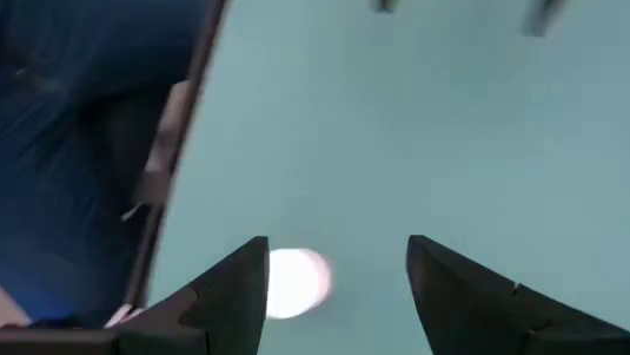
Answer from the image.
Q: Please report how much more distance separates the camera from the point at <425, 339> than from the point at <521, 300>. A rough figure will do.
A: ~16 cm
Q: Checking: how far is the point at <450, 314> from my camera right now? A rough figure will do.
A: ~8 cm
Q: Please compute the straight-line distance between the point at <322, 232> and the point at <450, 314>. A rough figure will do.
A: ~17 cm
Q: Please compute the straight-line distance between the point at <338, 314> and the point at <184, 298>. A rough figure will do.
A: ~19 cm
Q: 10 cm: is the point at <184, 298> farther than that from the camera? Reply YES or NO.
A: NO
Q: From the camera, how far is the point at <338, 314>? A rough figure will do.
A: ~24 cm
